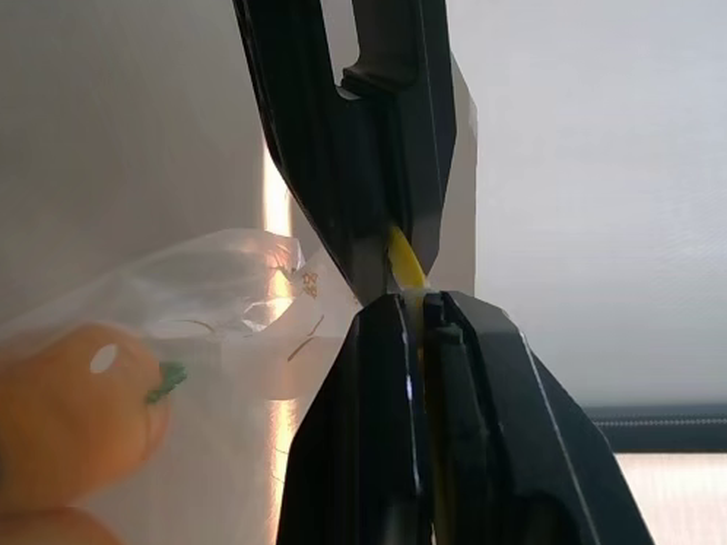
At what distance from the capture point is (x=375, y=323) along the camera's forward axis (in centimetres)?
7.8

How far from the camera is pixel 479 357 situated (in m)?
0.071

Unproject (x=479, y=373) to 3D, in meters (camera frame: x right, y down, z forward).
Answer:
(0.014, 0.012, 0.069)

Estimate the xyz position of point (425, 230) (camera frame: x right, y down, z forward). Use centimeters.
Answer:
(1.2, -0.8, 11.5)

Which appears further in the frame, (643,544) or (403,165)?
(403,165)

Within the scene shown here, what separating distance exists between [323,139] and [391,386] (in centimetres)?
5.0

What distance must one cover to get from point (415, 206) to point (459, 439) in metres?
0.056

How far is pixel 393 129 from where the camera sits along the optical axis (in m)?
0.104

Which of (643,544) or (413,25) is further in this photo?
(413,25)

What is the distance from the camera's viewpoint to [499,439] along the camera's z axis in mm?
62

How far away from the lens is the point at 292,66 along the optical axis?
0.094 m

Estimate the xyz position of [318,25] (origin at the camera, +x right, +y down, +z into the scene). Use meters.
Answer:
(-0.007, -0.041, 0.092)

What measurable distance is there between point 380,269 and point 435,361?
4.7cm

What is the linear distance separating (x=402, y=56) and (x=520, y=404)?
0.070 metres

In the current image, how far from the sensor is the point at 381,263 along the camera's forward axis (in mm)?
117

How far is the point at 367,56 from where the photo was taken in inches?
4.52

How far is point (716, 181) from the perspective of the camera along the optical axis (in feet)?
2.485

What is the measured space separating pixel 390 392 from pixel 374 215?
50 millimetres

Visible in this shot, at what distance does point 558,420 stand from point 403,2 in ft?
0.250

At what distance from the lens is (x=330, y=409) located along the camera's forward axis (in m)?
0.069
